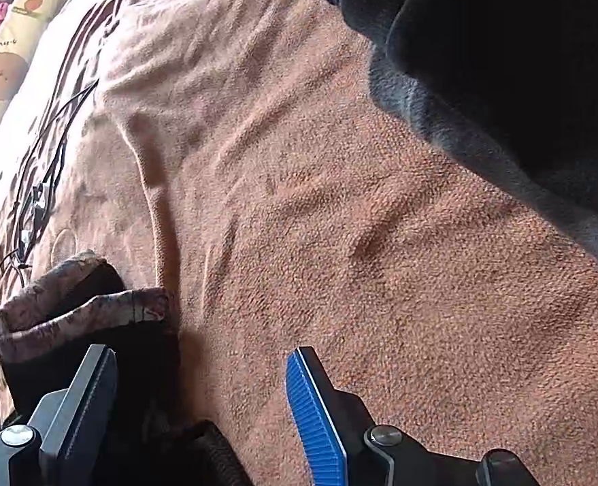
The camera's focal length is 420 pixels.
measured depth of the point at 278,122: 0.22 m
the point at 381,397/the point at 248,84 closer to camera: the point at 381,397
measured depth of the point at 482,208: 0.14 m
